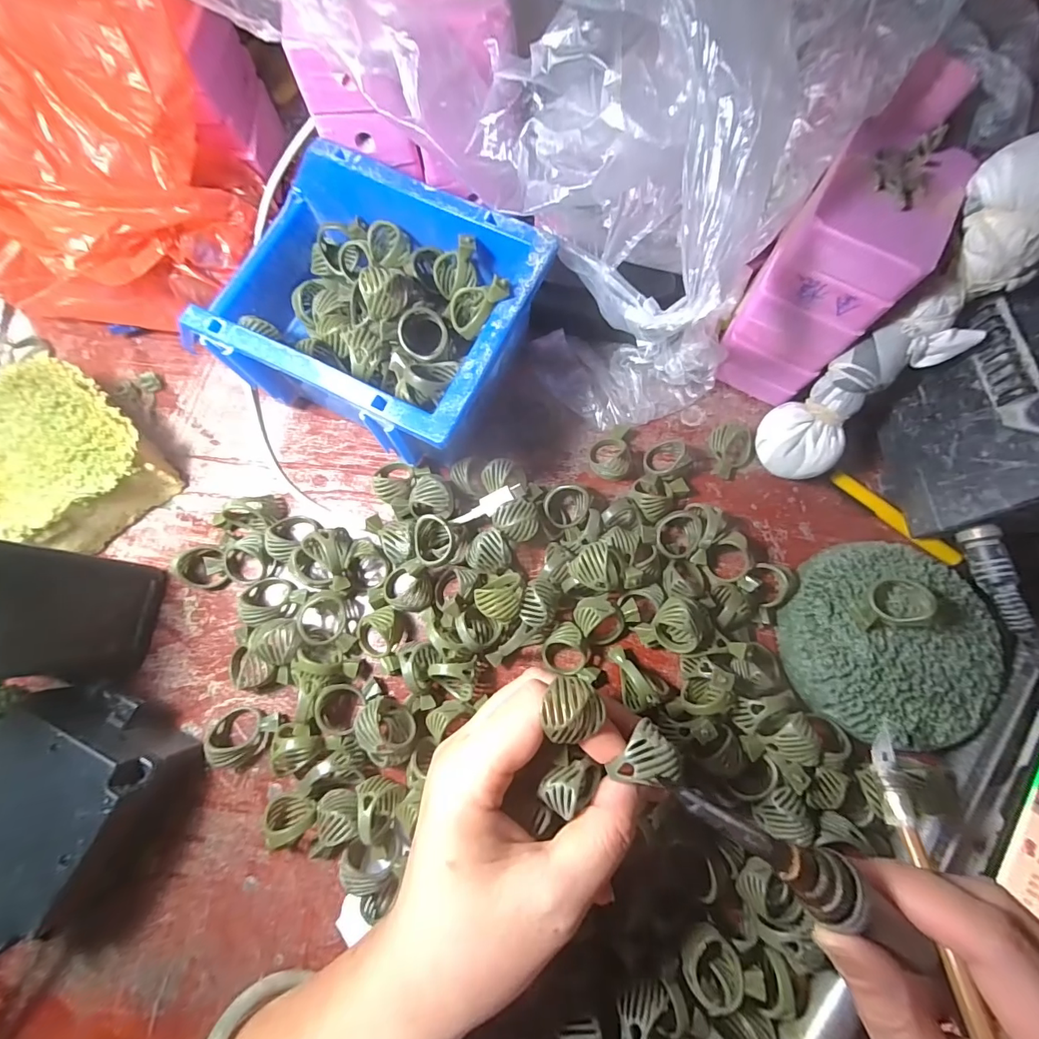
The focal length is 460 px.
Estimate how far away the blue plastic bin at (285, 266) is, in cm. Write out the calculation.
Endpoints: (186, 308), (465, 442)
Actual size ≈ 17.4 cm
Size in pixels = √((465 - 186)² + (442 - 308)²) = 310 px
Distance from the camera = focal length × actual size / size in pixels = 460 × 17.4 / 310 = 25.8 cm
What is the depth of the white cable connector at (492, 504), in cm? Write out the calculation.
Endpoints: (460, 524), (518, 483)
Actual size ≈ 4.0 cm
Size in pixels = √((518 - 460)² + (524 - 483)²) = 71 px
Distance from the camera = focal length × actual size / size in pixels = 460 × 4.0 / 71 = 25.9 cm
